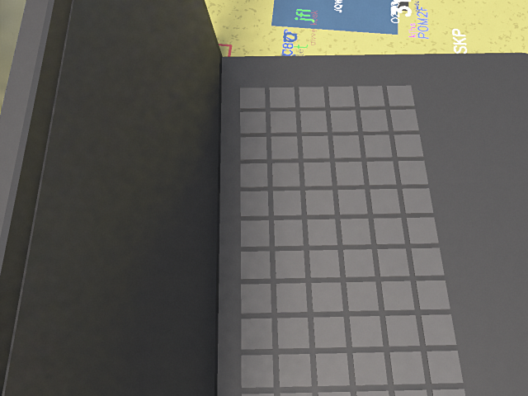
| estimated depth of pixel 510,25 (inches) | 16.6 |
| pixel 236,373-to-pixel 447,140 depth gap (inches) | 2.6 |
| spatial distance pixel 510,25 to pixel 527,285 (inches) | 8.0 |
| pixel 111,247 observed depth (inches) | 6.8 |
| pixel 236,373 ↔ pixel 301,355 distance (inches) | 1.4 |
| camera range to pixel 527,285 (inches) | 12.5 |
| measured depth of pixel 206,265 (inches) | 11.4 |
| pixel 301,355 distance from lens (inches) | 11.7 |
